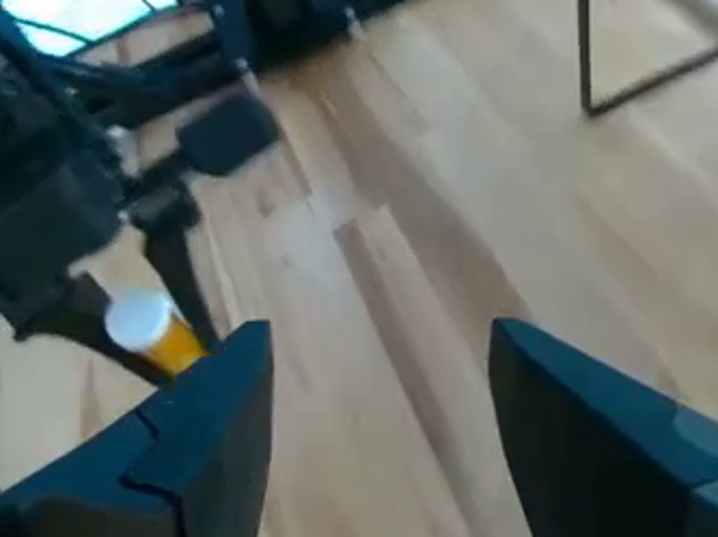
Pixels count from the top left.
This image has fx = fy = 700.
Q1. if the hand moves 70 mm straight ahead, does it still fall short of the orange medicine bottle near (154, 333)
Reply YES or NO.
A1. YES

Q2. Does the orange medicine bottle near (154, 333) lie on the left-hand or right-hand side of the gripper? Reply in plain English.
A2. I'm going with left.

